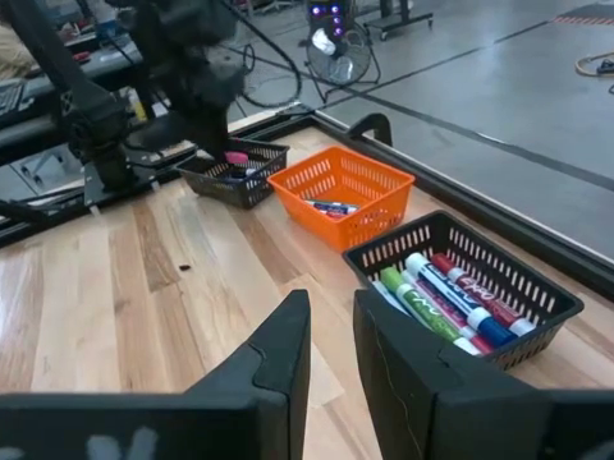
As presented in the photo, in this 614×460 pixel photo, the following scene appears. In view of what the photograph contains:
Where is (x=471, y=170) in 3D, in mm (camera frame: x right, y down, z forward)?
(848, -308, 2184)

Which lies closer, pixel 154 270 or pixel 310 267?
pixel 310 267

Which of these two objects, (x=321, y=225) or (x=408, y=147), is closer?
(x=321, y=225)

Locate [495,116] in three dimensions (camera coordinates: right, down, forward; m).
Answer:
(1.174, -0.706, 2.633)

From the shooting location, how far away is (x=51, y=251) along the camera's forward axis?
0.60 metres

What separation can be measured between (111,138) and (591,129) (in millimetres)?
2510

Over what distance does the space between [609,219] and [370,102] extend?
1.95 metres

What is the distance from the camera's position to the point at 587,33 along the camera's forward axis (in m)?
3.48

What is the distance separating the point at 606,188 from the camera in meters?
1.85

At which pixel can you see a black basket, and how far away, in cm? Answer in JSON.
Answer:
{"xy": [462, 288], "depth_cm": 36.4}

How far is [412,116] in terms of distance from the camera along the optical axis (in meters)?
2.88

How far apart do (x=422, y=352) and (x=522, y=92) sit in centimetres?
326.3

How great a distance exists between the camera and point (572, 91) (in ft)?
8.91

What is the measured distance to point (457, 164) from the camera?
2.27m

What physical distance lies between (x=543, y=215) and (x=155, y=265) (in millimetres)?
1750

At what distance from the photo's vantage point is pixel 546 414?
38 millimetres

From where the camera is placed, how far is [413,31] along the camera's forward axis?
15.236 ft

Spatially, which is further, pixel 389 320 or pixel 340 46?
pixel 340 46
